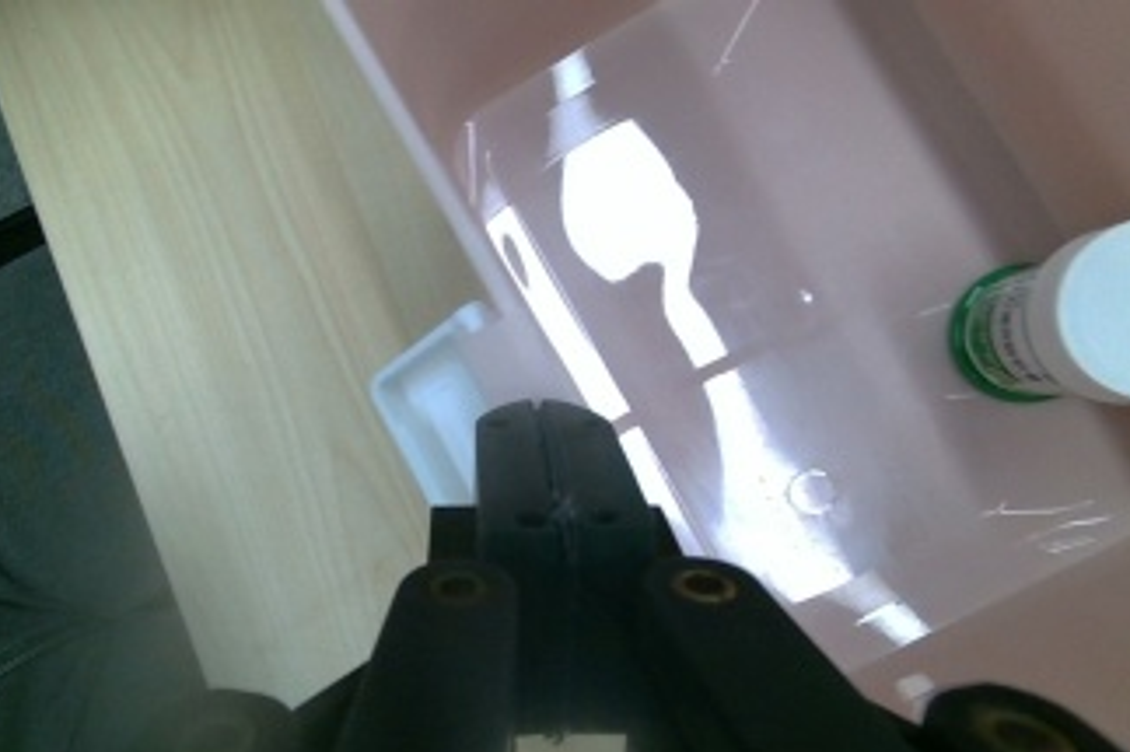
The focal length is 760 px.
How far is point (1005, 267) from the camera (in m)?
0.214
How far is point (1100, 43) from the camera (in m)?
0.191
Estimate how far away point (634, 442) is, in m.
0.233
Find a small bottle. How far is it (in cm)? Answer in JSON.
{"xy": [1110, 316], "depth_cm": 16.4}
